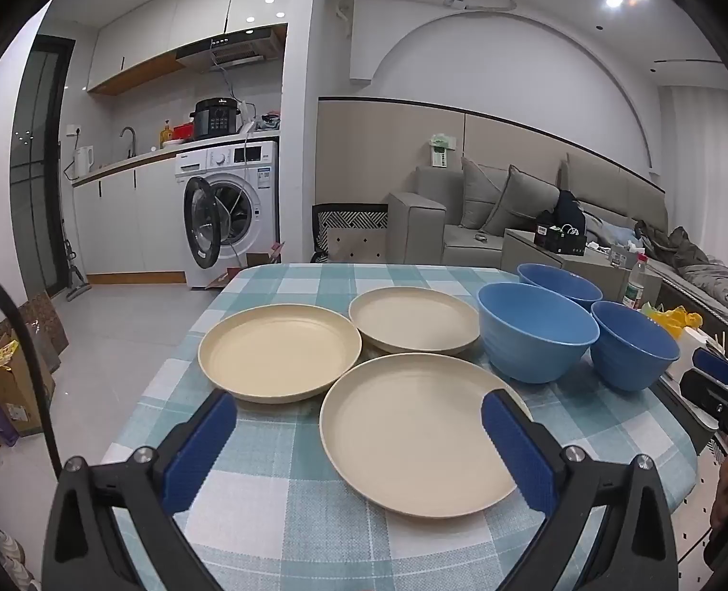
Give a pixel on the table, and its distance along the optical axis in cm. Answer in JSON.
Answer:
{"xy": [286, 514], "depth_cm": 16.7}

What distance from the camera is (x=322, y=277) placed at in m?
0.617

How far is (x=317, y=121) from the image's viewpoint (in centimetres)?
173.2

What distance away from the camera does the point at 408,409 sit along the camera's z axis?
0.271m

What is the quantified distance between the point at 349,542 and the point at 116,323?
68.13 inches

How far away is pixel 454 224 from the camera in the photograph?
1.916 meters

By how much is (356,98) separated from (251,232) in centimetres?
119.0

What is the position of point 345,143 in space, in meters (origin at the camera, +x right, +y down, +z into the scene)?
(-0.125, -1.057, 1.837)

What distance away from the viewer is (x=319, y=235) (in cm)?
205.4

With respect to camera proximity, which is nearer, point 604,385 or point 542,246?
point 604,385

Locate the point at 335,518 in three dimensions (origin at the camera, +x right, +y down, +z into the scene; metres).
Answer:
(-0.020, 0.163, 0.168)

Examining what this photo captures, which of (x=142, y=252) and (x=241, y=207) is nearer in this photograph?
(x=241, y=207)

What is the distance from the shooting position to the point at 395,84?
5.531 feet

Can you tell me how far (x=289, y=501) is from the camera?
17.8 centimetres

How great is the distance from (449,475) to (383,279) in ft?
1.512

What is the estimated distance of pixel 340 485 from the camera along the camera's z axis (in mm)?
196

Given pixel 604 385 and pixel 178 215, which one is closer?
pixel 604 385

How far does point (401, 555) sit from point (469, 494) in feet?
0.238
